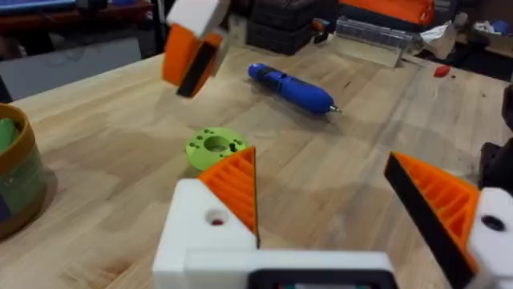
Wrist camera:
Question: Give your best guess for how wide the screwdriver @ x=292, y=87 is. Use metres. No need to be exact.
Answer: 0.05

